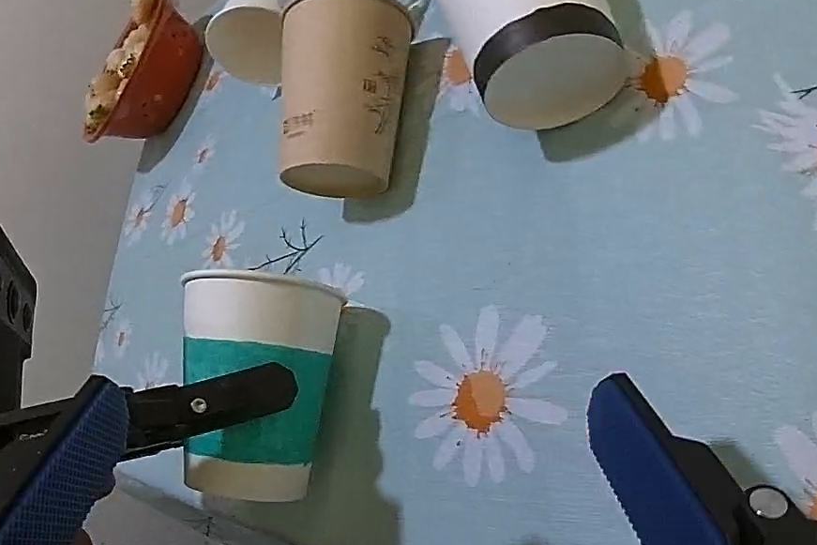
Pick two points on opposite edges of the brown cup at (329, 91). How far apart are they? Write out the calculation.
True span ≈ 5.5 cm
Endpoints: (281, 90), (401, 93)
Apparent span = √((401 - 281)² + (93 - 90)²) = 120 px
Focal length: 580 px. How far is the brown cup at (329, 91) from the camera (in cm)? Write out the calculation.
Distance from the camera = focal length · true span / apparent span = 580 · 5.5 / 120 = 26.6 cm
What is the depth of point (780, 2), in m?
0.145
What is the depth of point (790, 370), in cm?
11.8
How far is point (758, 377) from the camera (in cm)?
12.5
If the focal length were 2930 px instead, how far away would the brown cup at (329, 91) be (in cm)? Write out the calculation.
Distance from the camera = focal length · true span / apparent span = 2930 · 5.5 / 120 = 134.3 cm
